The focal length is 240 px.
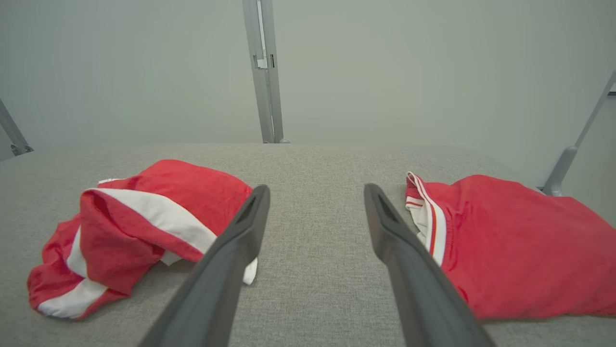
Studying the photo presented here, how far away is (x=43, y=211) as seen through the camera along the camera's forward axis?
294 mm

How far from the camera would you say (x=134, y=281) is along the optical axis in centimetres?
19.6

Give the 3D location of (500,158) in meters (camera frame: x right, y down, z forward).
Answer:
(0.608, -0.044, 0.732)

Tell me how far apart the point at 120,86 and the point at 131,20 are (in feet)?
0.629

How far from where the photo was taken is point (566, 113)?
647 mm

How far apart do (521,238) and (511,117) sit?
0.623 meters

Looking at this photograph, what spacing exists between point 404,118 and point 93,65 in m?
0.886

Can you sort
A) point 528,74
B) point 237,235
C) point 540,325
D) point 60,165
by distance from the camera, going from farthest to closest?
point 528,74, point 60,165, point 540,325, point 237,235

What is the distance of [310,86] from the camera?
0.634 metres

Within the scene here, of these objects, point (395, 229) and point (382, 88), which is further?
point (382, 88)

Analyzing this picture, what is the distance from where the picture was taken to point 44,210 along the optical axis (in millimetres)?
296

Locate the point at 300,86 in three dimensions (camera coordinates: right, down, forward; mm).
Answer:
(-18, -230, 636)

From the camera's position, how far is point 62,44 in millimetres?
612

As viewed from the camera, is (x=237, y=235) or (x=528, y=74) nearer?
(x=237, y=235)

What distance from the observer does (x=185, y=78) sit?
2.086 ft

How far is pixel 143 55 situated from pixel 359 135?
62.7 centimetres

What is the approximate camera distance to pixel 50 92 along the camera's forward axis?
2.276ft

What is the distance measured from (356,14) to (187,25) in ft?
1.338

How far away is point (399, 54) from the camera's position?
1.900 feet

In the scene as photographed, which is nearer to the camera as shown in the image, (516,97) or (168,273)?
(168,273)

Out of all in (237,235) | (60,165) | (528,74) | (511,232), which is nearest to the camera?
(237,235)

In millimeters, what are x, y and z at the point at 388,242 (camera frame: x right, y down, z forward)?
(28, 24, 82)

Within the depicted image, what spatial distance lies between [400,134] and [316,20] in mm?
377
